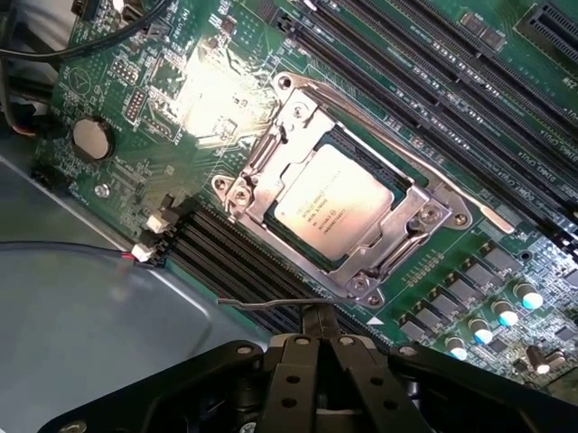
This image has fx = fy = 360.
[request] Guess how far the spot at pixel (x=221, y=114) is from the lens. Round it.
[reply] About 16 cm.
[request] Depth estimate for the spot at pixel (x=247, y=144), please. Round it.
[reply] About 16 cm.
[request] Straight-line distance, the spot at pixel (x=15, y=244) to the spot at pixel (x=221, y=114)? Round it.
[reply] About 11 cm.
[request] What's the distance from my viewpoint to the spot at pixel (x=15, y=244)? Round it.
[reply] About 16 cm.
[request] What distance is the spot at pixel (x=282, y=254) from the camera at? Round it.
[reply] About 18 cm.
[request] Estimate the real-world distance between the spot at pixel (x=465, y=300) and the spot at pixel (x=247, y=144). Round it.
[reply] About 12 cm.
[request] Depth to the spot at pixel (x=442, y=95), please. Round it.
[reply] About 13 cm.
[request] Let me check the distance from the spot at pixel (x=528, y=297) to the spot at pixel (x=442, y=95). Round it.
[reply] About 9 cm.
